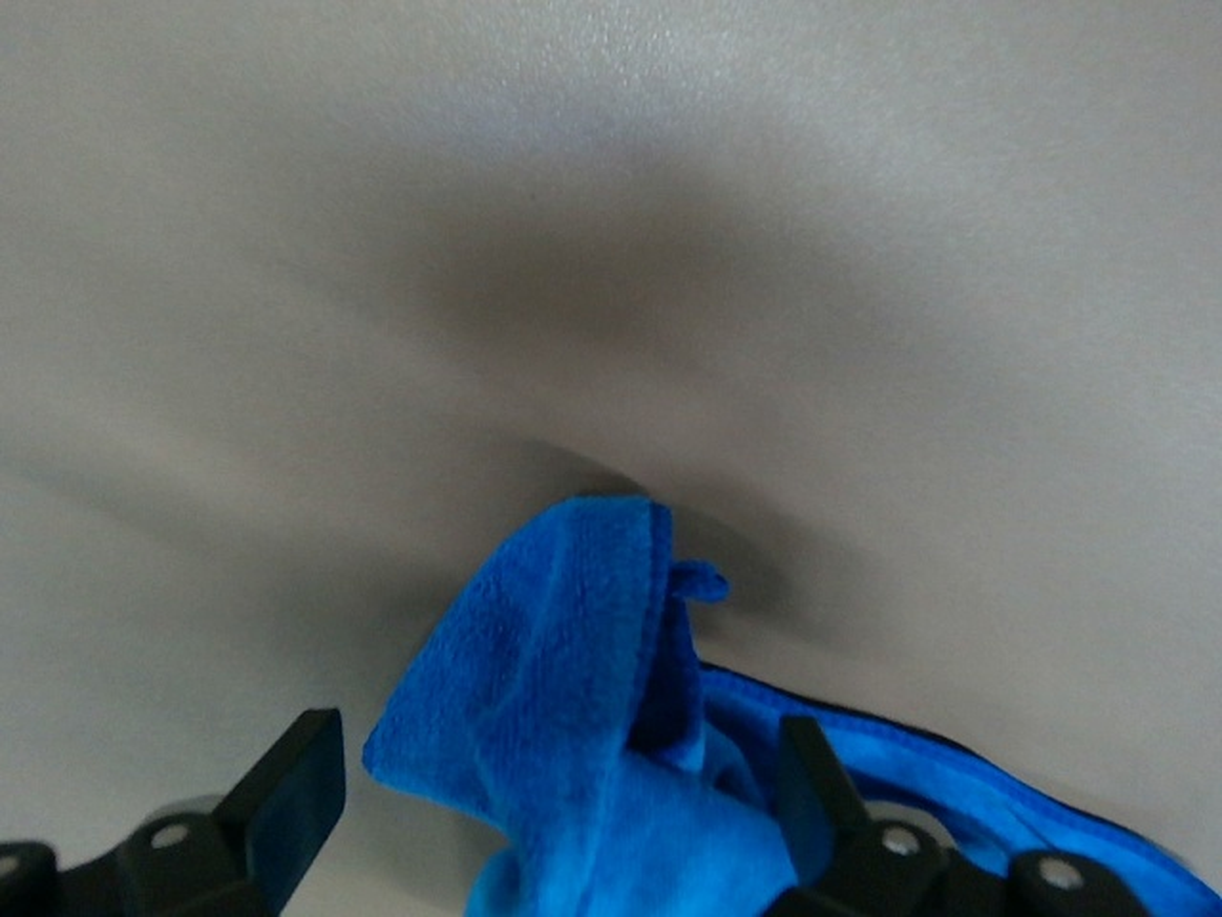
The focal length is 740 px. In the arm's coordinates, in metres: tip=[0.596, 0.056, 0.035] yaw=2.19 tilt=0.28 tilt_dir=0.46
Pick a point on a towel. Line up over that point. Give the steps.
Towel: pixel (556, 707)
Going straight down, the gripper lands at: (567, 730)
Error right in the image: about -0.002 m
Error up in the image: about 0.011 m
Image right, in the arm's axes = (cos(yaw), sin(yaw)) = (cos(2.19), sin(2.19)) = (-0.580, 0.814)
Image up, in the arm's axes = (-sin(yaw), cos(yaw)) = (-0.814, -0.580)
Move = error right * image right + error up * image up = -0.002 * (-0.580, 0.814) + 0.011 * (-0.814, -0.580) = (-0.008, -0.008) m
Target = tip + move = (0.596, 0.056) + (-0.008, -0.008) = (0.588, 0.048) m
Distance to move = sqrt((-0.008)^2 + (-0.008)^2) = 0.011 m
Already lined up (within 0.02 m)? 0.011 < 0.02, so yes
